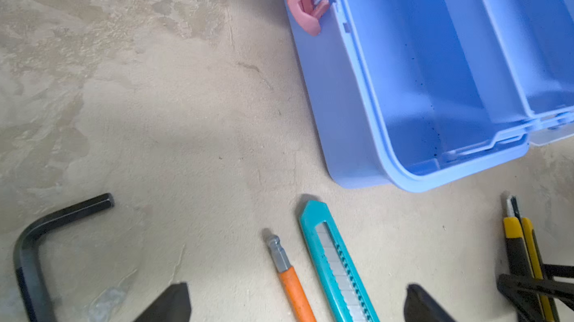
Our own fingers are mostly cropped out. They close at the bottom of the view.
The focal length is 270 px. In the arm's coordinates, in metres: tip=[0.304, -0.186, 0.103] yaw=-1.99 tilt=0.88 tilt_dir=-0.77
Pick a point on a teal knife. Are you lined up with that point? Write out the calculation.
Teal knife: pixel (346, 289)
Where the gripper would land if it went straight down: (236, 278)
Offset right in the image: about 0.075 m
Offset up in the image: about -0.009 m
Image right, in the arm's axes = (cos(yaw), sin(yaw)) = (cos(-1.99), sin(-1.99)) = (-0.407, -0.913)
Image up, in the arm's axes = (-sin(yaw), cos(yaw)) = (0.913, -0.407)
Move = offset right * image right + offset up * image up = 0.075 * (-0.407, -0.913) + (-0.009) * (0.913, -0.407) = (-0.039, -0.065) m
Target = tip + move = (0.304, -0.186) + (-0.039, -0.065) = (0.265, -0.251) m
Distance to move = sqrt((-0.039)^2 + (-0.065)^2) = 0.076 m
Lined up (within 0.02 m)? 0.076 >= 0.02, so no
